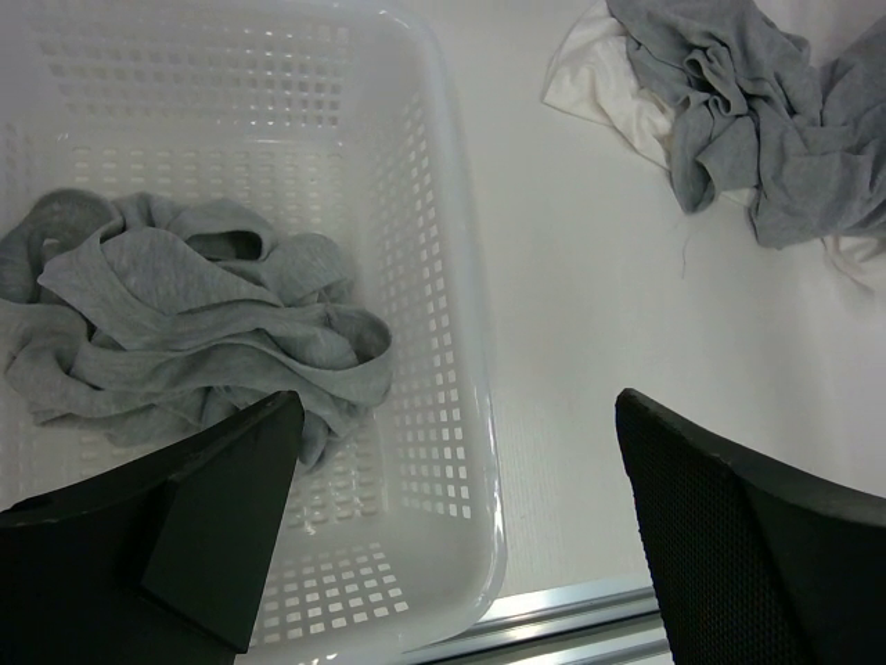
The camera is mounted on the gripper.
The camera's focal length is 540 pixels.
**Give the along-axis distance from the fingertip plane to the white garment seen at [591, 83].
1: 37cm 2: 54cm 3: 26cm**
1

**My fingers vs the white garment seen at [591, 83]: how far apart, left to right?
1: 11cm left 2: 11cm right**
2

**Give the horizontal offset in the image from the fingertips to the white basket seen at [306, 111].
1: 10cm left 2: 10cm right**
1

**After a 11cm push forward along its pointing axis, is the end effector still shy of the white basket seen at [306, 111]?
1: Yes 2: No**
1

